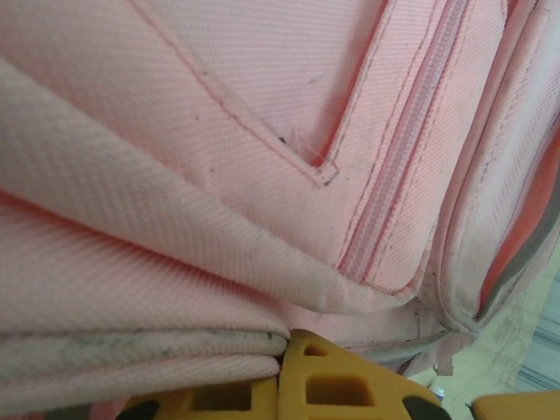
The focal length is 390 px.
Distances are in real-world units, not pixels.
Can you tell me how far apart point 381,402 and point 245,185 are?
41mm

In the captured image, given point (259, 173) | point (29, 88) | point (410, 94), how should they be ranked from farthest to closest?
point (410, 94) → point (259, 173) → point (29, 88)

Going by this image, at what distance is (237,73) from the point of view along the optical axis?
0.065 metres

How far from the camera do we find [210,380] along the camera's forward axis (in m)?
0.060

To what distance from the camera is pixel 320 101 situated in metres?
0.078

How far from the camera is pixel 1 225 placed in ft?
0.142

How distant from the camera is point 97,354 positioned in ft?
0.160

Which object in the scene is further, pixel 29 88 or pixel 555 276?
pixel 555 276

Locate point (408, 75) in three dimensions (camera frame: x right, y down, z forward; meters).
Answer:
(0.029, -0.031, 0.090)

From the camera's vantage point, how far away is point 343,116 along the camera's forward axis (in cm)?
8.2

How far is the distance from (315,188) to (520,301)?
580 mm

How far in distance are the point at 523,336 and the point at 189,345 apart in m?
0.689

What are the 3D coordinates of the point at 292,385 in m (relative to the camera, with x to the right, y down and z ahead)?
(0.002, 0.030, 0.067)

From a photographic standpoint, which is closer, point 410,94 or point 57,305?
point 57,305

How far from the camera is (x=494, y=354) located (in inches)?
20.35

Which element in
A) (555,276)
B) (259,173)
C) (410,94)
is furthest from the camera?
(555,276)

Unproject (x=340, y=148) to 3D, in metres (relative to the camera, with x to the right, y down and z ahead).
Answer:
(0.012, -0.013, 0.081)

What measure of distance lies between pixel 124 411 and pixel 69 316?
2.4cm

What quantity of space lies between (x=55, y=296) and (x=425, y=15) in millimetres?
92

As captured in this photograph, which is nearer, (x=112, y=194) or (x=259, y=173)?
(x=112, y=194)

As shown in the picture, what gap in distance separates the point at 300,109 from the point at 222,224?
3.1cm

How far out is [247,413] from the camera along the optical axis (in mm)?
60

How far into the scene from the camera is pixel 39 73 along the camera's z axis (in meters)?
0.040
